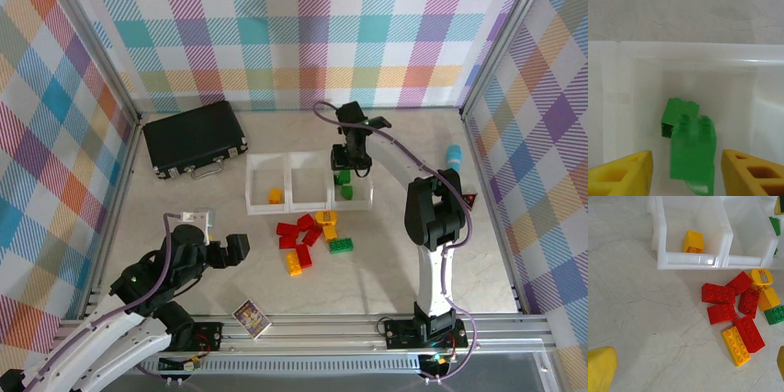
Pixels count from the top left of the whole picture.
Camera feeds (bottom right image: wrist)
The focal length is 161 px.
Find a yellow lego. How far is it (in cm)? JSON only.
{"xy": [693, 241], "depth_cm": 30.4}
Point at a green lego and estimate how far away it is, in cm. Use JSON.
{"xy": [779, 313], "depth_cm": 34.4}
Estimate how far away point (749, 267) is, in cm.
34.1
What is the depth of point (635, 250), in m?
0.287
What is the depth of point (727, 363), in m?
0.278
